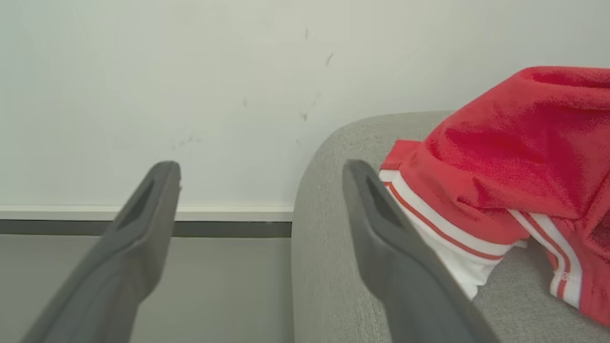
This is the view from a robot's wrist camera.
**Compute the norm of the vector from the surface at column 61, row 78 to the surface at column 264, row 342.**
19.3 in

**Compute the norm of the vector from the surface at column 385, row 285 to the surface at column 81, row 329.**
2.3 in

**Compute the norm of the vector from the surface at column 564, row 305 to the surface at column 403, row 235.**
8.8 in

